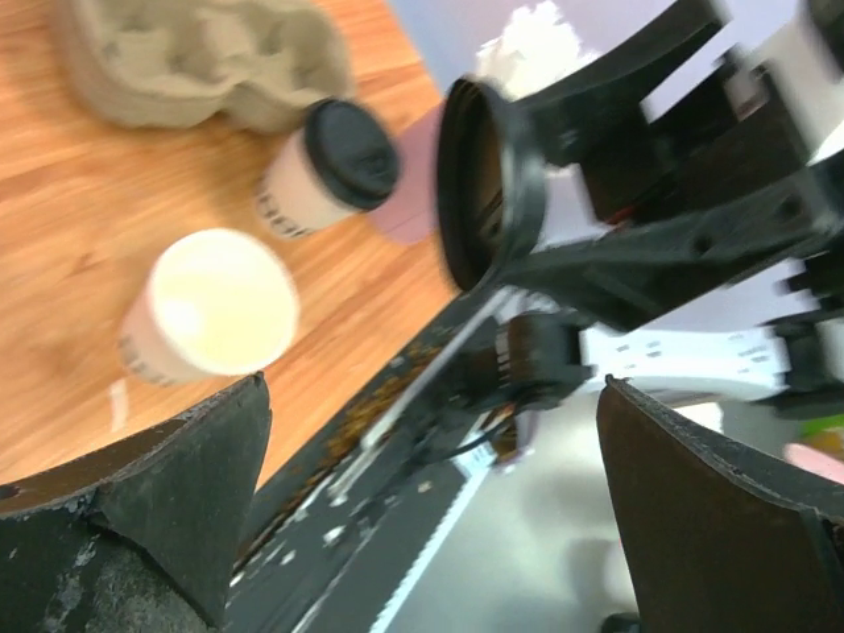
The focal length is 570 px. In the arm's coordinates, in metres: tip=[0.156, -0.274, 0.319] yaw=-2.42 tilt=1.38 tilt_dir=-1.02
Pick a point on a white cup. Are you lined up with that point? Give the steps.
White cup: pixel (209, 326)
Where the gripper would land if lowered vertically: (106, 497)
Offset right in the image ≈ 0.009 m
Offset up in the image ≈ 0.089 m
Image right, in the arm's axes = (cos(yaw), sin(yaw)) = (cos(-2.42), sin(-2.42)) = (-0.751, -0.661)
Image up, in the arm's axes = (-sin(yaw), cos(yaw)) = (0.661, -0.751)
Move = offset right · image right + offset up · image up = 0.009 · (-0.751, -0.661) + 0.089 · (0.661, -0.751) = (0.052, -0.073) m
Goal = tip + move = (0.156, -0.274) + (0.052, -0.073) = (0.208, -0.347) m
Distance to move = √(0.052² + (-0.073)²) = 0.090 m
Lined up (within 0.02 m)? 0.090 ≥ 0.02, so no
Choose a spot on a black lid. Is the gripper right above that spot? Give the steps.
Black lid: pixel (352, 154)
Where the gripper would land if lowered vertically: (106, 497)
Offset right in the image ≈ 0.083 m
Offset up in the image ≈ 0.248 m
Image right, in the arm's axes = (cos(yaw), sin(yaw)) = (cos(-2.42), sin(-2.42)) = (-0.751, -0.661)
Image up, in the arm's axes = (-sin(yaw), cos(yaw)) = (0.661, -0.751)
Move = offset right · image right + offset up · image up = 0.083 · (-0.751, -0.661) + 0.248 · (0.661, -0.751) = (0.102, -0.241) m
Goal = tip + move = (0.156, -0.274) + (0.102, -0.241) = (0.258, -0.515) m
Distance to move = √(0.102² + (-0.241)²) = 0.262 m
Lined up (within 0.02 m)? 0.262 ≥ 0.02, so no
